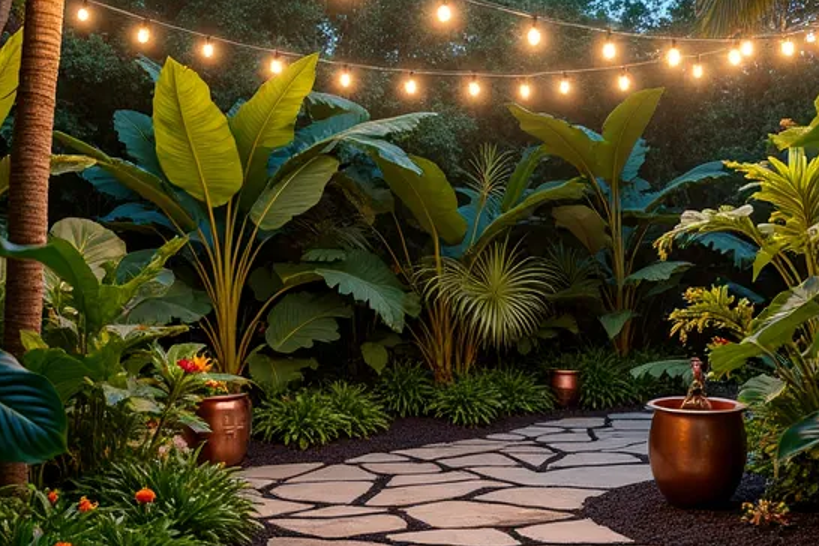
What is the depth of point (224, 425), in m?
5.207
